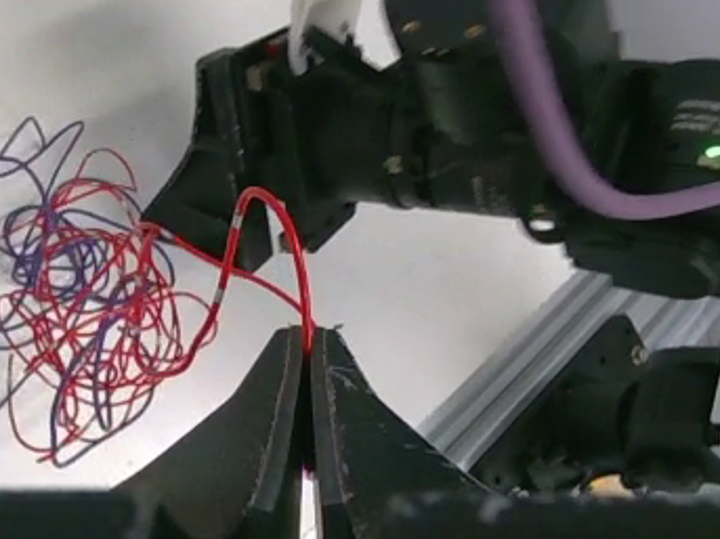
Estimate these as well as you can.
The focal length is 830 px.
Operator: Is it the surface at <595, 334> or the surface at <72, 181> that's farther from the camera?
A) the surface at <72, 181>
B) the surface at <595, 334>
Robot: B
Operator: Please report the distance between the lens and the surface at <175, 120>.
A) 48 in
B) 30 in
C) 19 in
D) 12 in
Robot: C
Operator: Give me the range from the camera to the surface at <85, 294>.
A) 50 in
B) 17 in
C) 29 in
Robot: B
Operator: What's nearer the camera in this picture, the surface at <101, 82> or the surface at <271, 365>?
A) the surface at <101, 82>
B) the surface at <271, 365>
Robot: B
